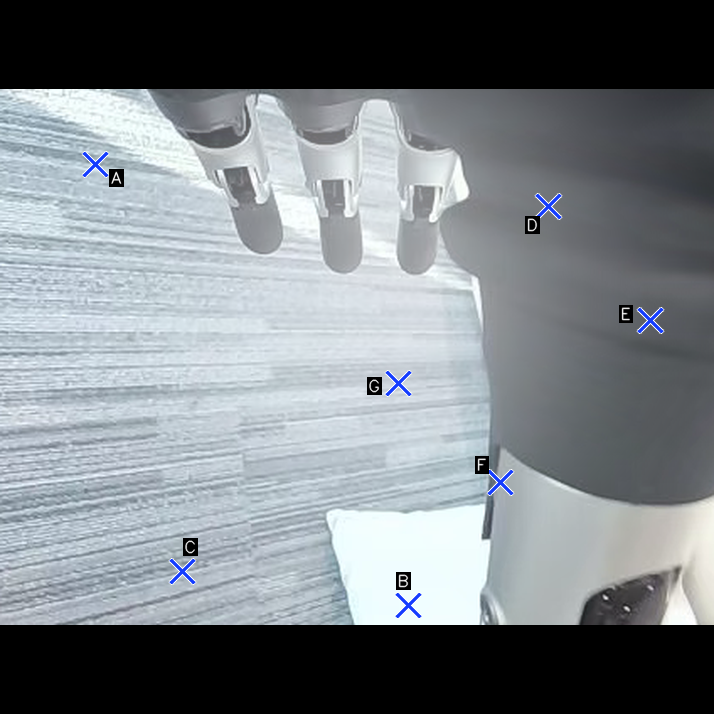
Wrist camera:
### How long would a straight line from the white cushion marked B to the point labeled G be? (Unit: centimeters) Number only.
26.8

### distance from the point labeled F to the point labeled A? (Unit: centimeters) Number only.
65.5

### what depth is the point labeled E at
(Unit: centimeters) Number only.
4.6

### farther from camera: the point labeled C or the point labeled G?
point labeled G

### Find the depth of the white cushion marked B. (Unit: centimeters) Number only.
61.3

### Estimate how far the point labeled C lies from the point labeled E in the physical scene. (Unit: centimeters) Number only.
58.9

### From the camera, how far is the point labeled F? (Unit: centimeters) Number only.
6.9

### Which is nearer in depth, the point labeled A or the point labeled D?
point labeled D

